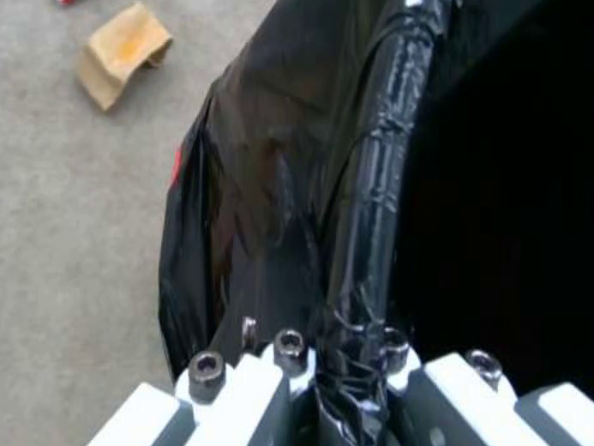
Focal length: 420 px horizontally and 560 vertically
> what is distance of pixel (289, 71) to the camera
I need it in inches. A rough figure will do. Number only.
5
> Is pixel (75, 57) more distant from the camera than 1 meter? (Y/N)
N.
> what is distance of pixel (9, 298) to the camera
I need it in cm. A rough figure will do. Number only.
50
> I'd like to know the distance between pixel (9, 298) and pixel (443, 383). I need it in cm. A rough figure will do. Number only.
58
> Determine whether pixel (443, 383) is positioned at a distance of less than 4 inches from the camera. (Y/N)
Y.
